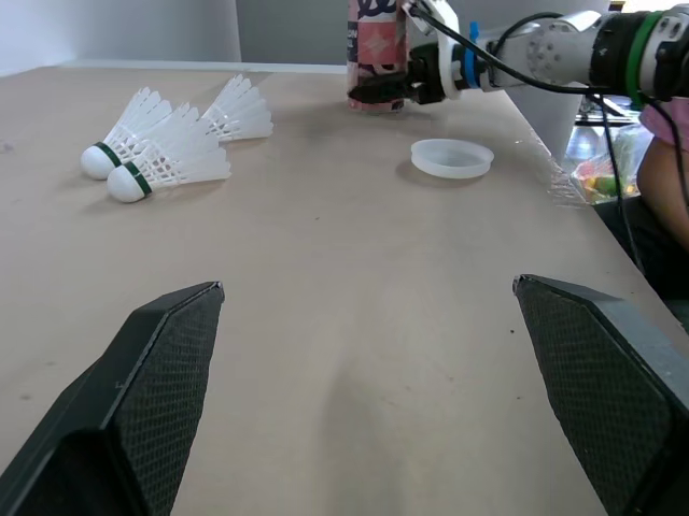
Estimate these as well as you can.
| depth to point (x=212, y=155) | 32.4 centimetres |
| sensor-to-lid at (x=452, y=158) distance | 37.2 centimetres |
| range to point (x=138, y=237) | 26.3 centimetres |
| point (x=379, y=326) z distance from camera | 19.8 centimetres |
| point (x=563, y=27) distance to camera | 36.1 centimetres |
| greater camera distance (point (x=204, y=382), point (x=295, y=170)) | point (x=295, y=170) |
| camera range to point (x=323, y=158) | 37.6 centimetres |
